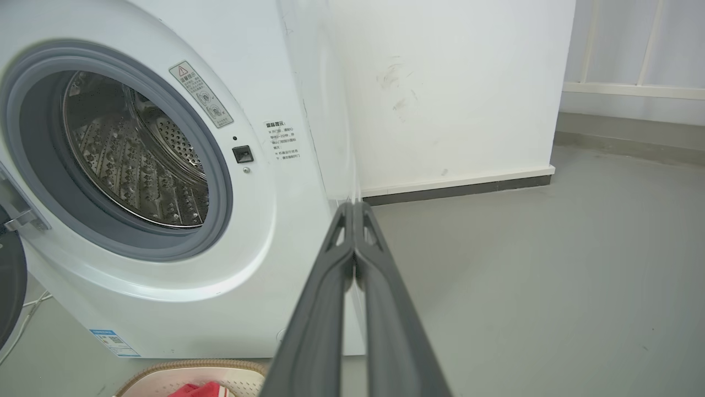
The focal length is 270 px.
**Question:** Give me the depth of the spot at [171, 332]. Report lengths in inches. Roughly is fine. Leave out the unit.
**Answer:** 22

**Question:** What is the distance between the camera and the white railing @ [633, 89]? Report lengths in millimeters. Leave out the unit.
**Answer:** 1099

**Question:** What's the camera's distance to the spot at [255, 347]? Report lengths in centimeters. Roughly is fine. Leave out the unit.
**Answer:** 57

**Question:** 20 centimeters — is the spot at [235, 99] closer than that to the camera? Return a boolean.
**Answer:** False

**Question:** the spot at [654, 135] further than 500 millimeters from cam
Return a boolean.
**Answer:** True

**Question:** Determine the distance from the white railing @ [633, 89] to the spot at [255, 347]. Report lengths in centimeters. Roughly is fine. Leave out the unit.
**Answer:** 169

